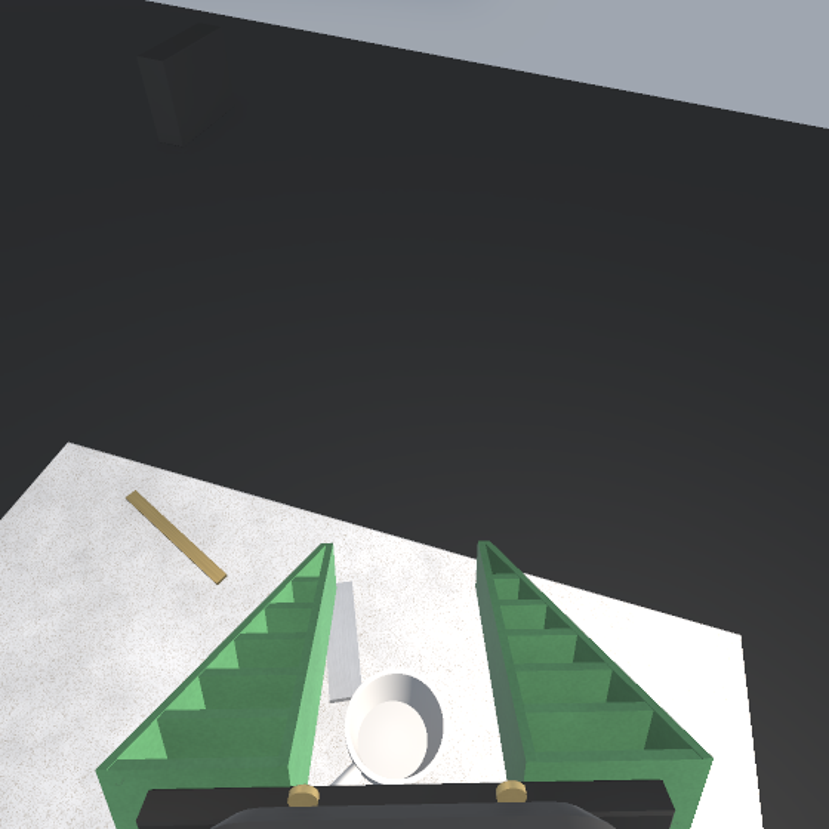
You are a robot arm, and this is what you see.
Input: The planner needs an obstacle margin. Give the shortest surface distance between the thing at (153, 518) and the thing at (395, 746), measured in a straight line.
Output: Roughly 18.7 centimetres.
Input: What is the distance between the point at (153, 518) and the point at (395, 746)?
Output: Roughly 33.7 centimetres.
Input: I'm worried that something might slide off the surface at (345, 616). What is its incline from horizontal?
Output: Roughly 0 degrees.
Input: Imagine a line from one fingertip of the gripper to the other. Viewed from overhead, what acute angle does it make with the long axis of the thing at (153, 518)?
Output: Roughly 39 degrees.
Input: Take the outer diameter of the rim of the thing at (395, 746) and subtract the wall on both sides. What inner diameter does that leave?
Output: Roughly 7.3 centimetres.
